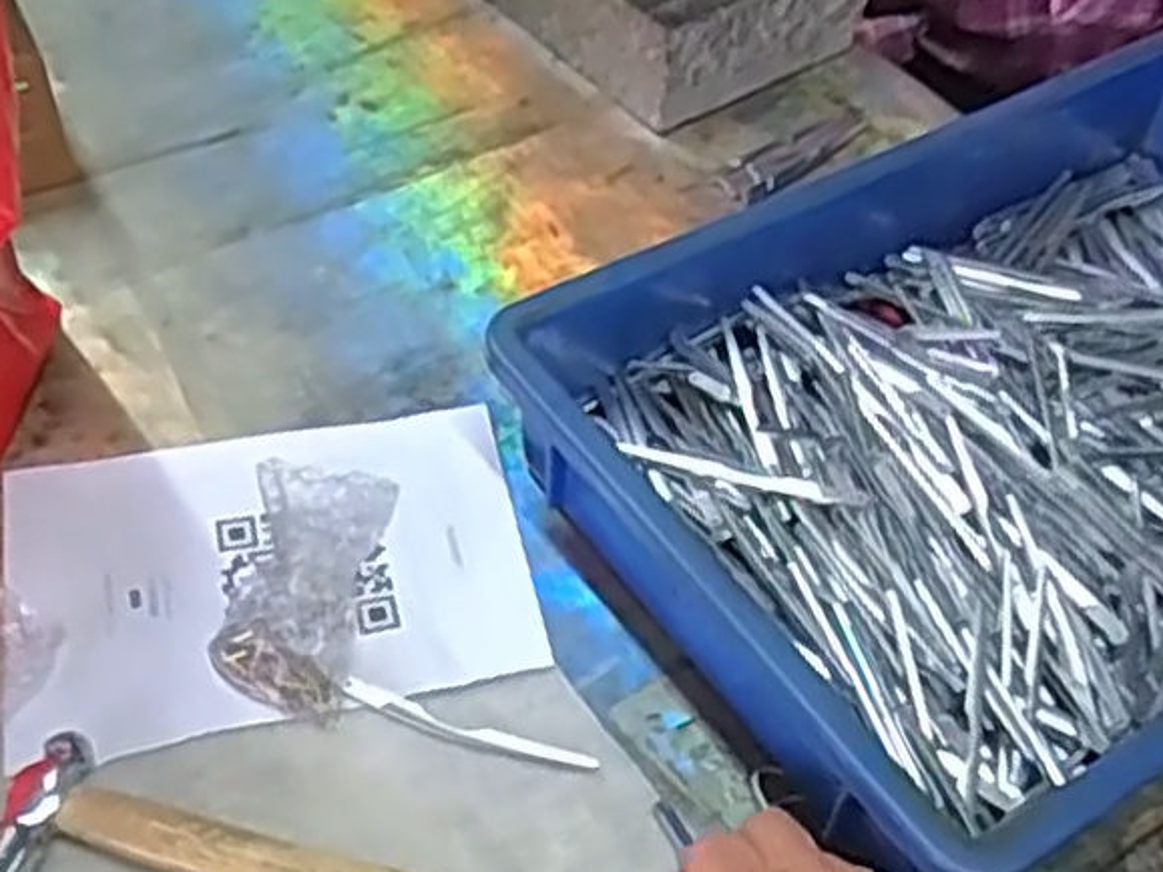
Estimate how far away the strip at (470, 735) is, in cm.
51.2
